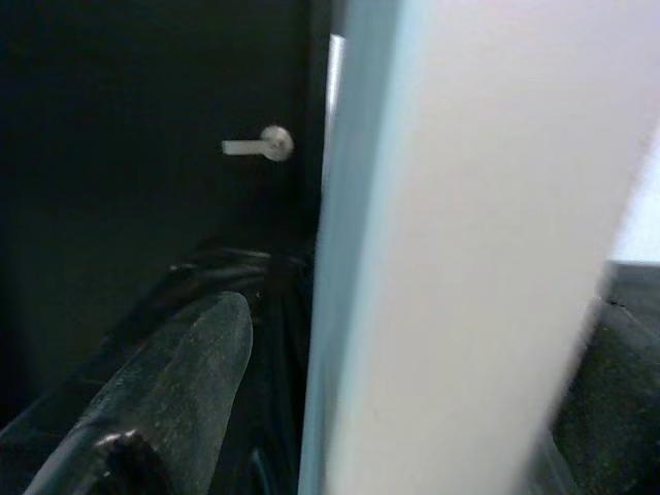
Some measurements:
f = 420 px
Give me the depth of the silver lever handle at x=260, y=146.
74.6cm from the camera.

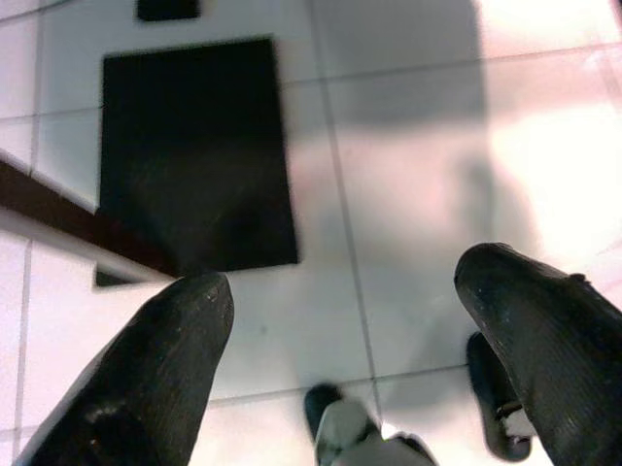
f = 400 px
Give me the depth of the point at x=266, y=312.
64.3cm from the camera.

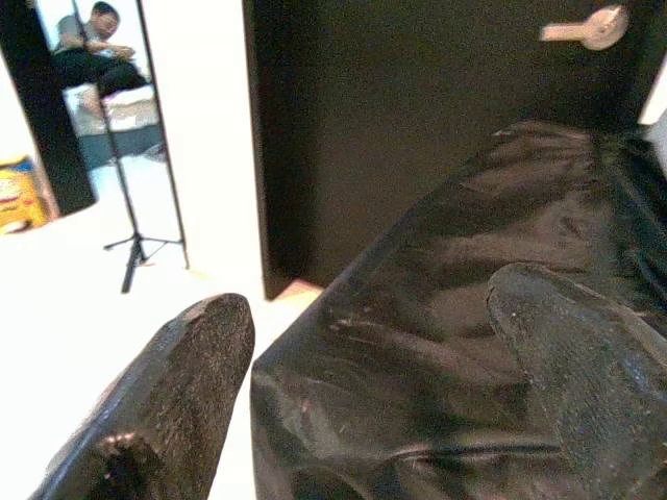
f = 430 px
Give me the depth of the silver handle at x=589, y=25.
69.3cm from the camera.

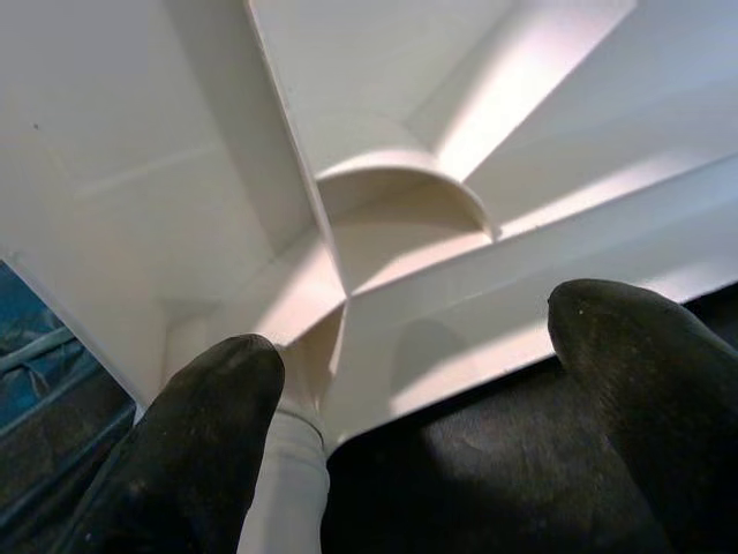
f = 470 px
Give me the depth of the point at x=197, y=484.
6.6cm from the camera.

